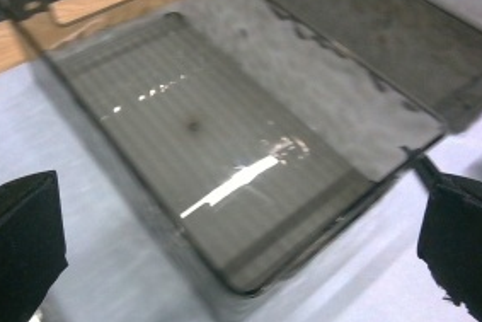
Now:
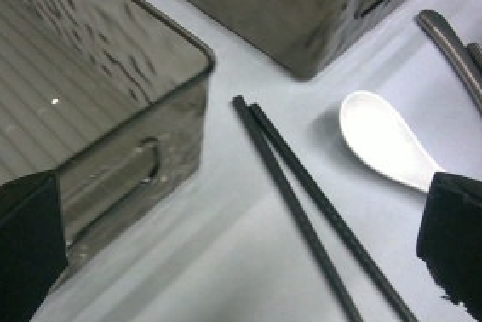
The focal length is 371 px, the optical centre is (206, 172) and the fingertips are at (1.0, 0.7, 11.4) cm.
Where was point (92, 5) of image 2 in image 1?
[319, 70]
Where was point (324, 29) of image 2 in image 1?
out of view
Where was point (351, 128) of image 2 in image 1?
out of view
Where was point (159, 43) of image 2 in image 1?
[383, 106]
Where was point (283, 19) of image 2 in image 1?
[448, 84]
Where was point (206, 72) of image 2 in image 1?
[437, 139]
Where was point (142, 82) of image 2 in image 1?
[343, 128]
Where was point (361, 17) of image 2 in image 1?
out of view
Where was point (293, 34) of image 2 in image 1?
[454, 96]
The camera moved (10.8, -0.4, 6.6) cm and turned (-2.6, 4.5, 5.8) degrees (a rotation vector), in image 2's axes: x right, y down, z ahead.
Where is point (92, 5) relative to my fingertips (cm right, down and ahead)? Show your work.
Same point in image 1: (319, 70)
Lens distortion: small
With the camera's turn undone = (319, 70) rotated by (2.6, -4.5, -5.8) degrees = (278, 44)
Shift in x = 278 − 92 = 186 px
Pixels from centre = 278 − 206 = 72 px
Depth = (focal length × move right − pixels from centre × move ahead) ÷ shift = (371 × 10.8 − 72 × 6.6) ÷ 186 = (4006.8 − 475.2) ÷ 186 = 3531.6 ÷ 186 = 19.0 cm
Right of the camera = (x − centre x) × depth ÷ focal length = (92 − 206) × 19.0 ÷ 371 = -5.8 cm
Down from the camera = (y − centre y) × depth ÷ focal length = (5 − 172) × 19.0 ÷ 371 = -8.6 cm
Offset = (right, down, depth) − fingertips = (-5.8, -8.6, 19.0) − (1.0, 0.7, 11.4) = (-6.8, -9.3, 7.6) cm
Is that point where the fingertips would close? no
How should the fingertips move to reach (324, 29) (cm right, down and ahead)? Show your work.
Same point in image 1: out of view, so can't triangulate
Depth by eye ≈ 20.8 cm
Right of the camera = (x − centre x) × depth ÷ focal length = (324 − 206) × 20.8 ÷ 371 = 6.6 cm
Down from the camera = (y − centre y) × depth ÷ focal length = (29 − 172) × 20.8 ÷ 371 = -8.0 cm
Offset = (right, down, depth) − fingertips = (6.6, -8.0, 20.8) − (1.0, 0.7, 11.4) = (5.6, -8.7, 9.4) cm
Is that point where the fingertips would close? no
